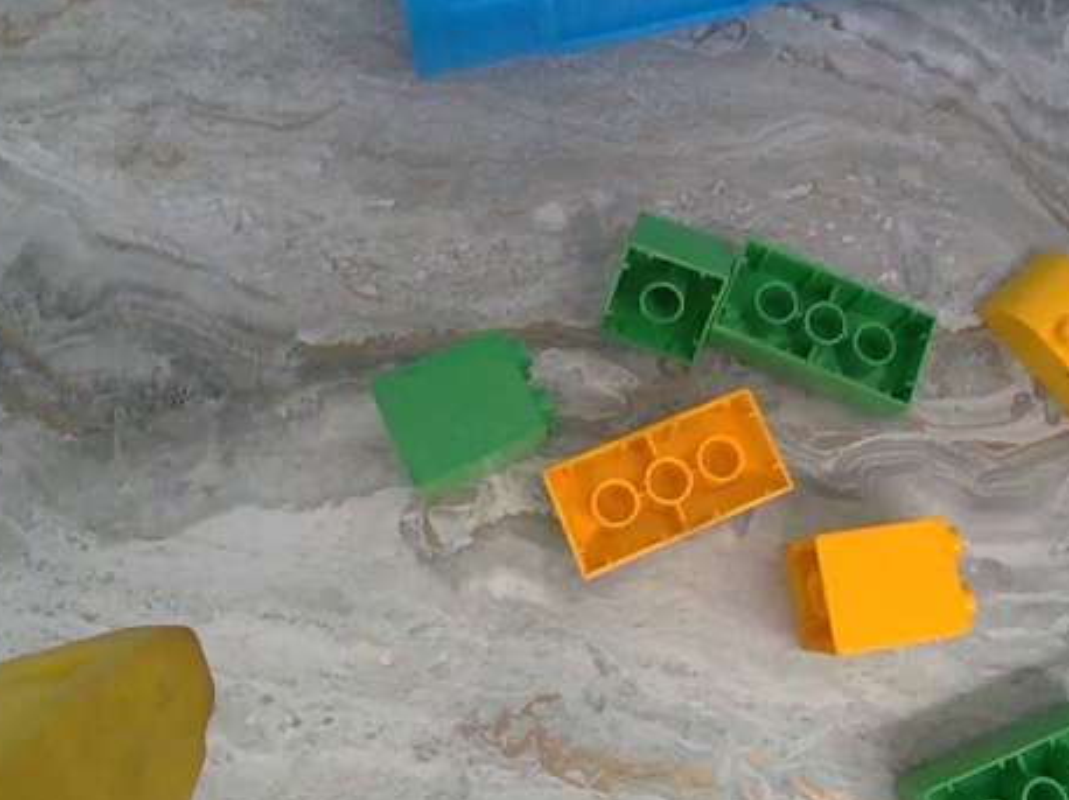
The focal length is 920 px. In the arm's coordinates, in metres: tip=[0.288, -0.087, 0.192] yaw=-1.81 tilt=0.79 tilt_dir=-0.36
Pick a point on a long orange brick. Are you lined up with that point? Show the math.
Long orange brick: at (666, 483)
Going straight down, the gripper lands at: (582, 660)
Gap right in the picture ≈ 0.022 m
Gap up in the picture ≈ 0.048 m
Picture right, in the arm's axes = (cos(yaw), sin(yaw)) = (cos(-1.81), sin(-1.81)) = (-0.237, -0.972)
Picture up, in the arm's axes = (-sin(yaw), cos(yaw)) = (0.972, -0.237)
Move = gap right × picture right + gap up × picture up = 0.022 × (-0.237, -0.972) + 0.048 × (0.972, -0.237) = (0.041, -0.033) m
New position = tip + move = (0.288, -0.087) + (0.041, -0.033) = (0.329, -0.120) m
Length of the move = √(0.041² + (-0.033)²) = 0.053 m
Lined up (within 0.02 m)? 0.053 ≥ 0.02, so no
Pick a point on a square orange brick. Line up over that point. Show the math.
Square orange brick: at (883, 588)
Going straight down, the gripper lands at: (582, 660)
Gap right in the picture ≈ 0.079 m
Gap up in the picture ≈ 0.019 m
Picture right, in the arm's axes = (cos(yaw), sin(yaw)) = (cos(-1.81), sin(-1.81)) = (-0.237, -0.972)
Picture up, in the arm's axes = (-sin(yaw), cos(yaw)) = (0.972, -0.237)
Move = gap right × picture right + gap up × picture up = 0.079 × (-0.237, -0.972) + 0.019 × (0.972, -0.237) = (0.000, -0.081) m
New position = tip + move = (0.288, -0.087) + (0.000, -0.081) = (0.288, -0.168) m
Length of the move = √(0.000² + (-0.081)²) = 0.081 m
Lined up before the move (within 0.02 m)? 0.081 ≥ 0.02, so no
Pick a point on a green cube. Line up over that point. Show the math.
Green cube: at (458, 411)
Going straight down, the gripper lands at: (582, 660)
Gap right in the picture ≈ -0.036 m
Gap up in the picture ≈ 0.063 m
Picture right, in the arm's axes = (cos(yaw), sin(yaw)) = (cos(-1.81), sin(-1.81)) = (-0.237, -0.972)
Picture up, in the arm's axes = (-sin(yaw), cos(yaw)) = (0.972, -0.237)
Move = gap right × picture right + gap up × picture up = -0.036 × (-0.237, -0.972) + 0.063 × (0.972, -0.237) = (0.070, 0.020) m
New position = tip + move = (0.288, -0.087) + (0.070, 0.020) = (0.358, -0.067) m
Length of the move = √(0.070² + 0.020²) = 0.073 m
Lined up before the move (within 0.02 m)? 0.073 ≥ 0.02, so no
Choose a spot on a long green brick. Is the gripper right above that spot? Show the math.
Long green brick: at (825, 323)
Going straight down, the gripper lands at: (582, 660)
Gap right in the picture ≈ 0.071 m
Gap up in the picture ≈ 0.099 m
Picture right, in the arm's axes = (cos(yaw), sin(yaw)) = (cos(-1.81), sin(-1.81)) = (-0.237, -0.972)
Picture up, in the arm's axes = (-sin(yaw), cos(yaw)) = (0.972, -0.237)
Move = gap right × picture right + gap up × picture up = 0.071 × (-0.237, -0.972) + 0.099 × (0.972, -0.237) = (0.079, -0.092) m
New position = tip + move = (0.288, -0.087) + (0.079, -0.092) = (0.367, -0.179) m
Length of the move = √(0.079² + (-0.092)²) = 0.121 m
Lined up (within 0.02 m)? 0.121 ≥ 0.02, so no
